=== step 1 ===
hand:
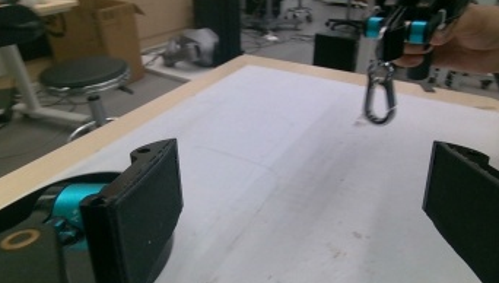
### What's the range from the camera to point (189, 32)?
245 cm.

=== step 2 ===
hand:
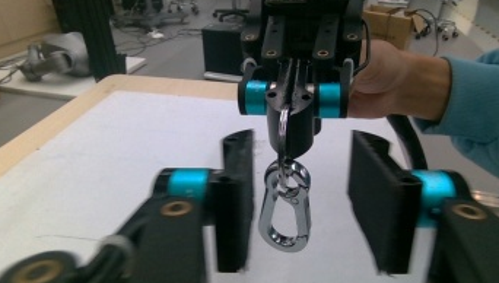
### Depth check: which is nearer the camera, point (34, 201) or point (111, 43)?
Point (34, 201).

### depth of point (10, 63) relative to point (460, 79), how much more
218 cm.

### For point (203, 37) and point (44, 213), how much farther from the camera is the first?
179 cm.

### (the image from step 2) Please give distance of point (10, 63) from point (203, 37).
147 cm.

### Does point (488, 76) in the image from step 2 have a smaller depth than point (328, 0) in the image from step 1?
Yes.

